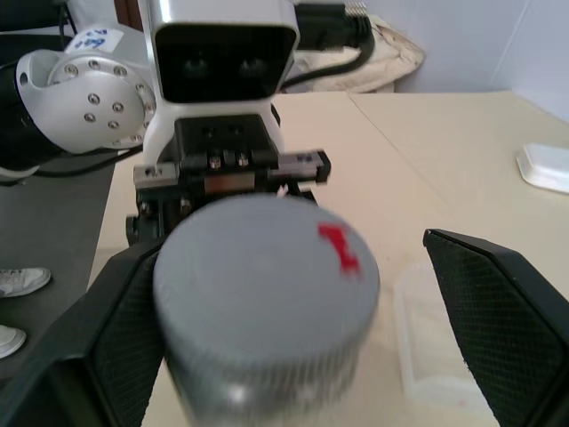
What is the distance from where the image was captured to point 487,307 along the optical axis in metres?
0.074

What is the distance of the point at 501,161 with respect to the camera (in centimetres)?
49.9

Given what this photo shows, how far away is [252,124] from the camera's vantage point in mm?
143

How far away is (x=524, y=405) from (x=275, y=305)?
0.049m

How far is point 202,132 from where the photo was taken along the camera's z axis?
0.136 metres

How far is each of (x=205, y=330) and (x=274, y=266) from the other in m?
0.021

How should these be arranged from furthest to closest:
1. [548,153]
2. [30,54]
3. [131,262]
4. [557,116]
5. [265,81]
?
1. [557,116]
2. [548,153]
3. [30,54]
4. [265,81]
5. [131,262]

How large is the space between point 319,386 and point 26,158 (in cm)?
23.2

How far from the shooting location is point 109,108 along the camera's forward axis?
196 millimetres

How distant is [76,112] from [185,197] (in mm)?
112

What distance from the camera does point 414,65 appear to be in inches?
38.60

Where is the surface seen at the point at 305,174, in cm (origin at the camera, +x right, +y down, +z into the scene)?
(1.1, -1.5, 14.1)

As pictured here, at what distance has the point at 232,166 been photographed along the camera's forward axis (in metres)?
0.128

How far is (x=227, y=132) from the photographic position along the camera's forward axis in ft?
0.452

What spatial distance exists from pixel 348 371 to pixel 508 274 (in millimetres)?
38

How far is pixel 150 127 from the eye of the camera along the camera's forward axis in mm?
156

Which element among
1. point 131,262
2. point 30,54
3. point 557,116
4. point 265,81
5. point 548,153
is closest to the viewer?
point 131,262

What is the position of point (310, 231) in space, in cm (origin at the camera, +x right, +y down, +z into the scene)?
(0.8, 0.5, 8.5)

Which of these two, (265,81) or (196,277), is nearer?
(196,277)

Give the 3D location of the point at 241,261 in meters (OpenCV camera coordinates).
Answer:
(-0.008, 0.011, 0.077)

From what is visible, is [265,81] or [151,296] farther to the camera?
[265,81]

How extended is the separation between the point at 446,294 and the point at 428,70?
1.024 metres

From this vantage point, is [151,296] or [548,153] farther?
[548,153]
